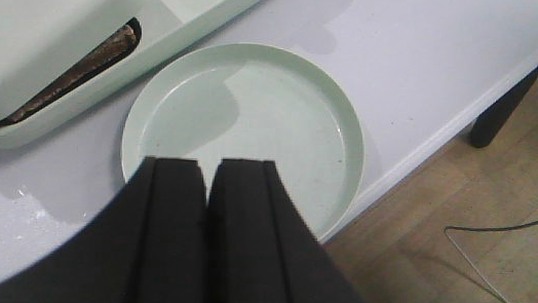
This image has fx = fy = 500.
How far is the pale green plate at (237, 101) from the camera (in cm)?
39.0
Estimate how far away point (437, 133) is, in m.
0.400
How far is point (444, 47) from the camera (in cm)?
44.4
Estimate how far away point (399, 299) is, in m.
1.060
